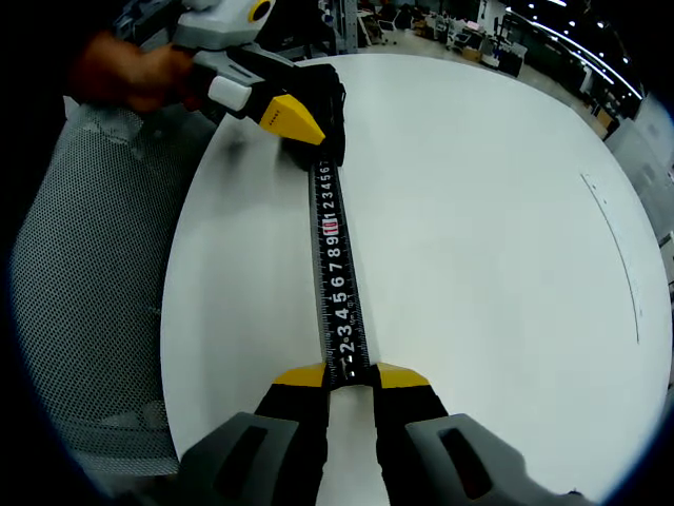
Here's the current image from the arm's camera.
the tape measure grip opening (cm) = 2.4
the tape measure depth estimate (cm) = 12.5
